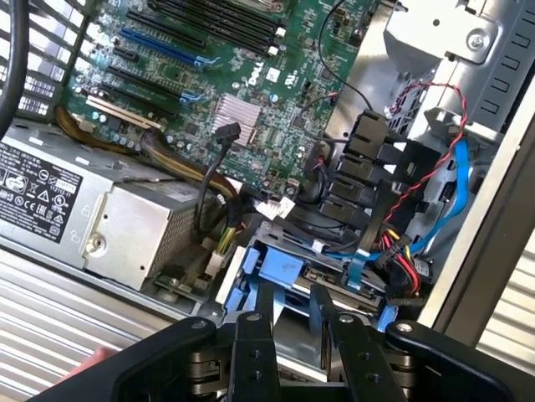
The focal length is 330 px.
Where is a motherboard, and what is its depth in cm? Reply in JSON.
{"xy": [180, 67], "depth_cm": 36.1}
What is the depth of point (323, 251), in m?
0.287
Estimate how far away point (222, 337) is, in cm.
10.5
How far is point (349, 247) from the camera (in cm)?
28.0
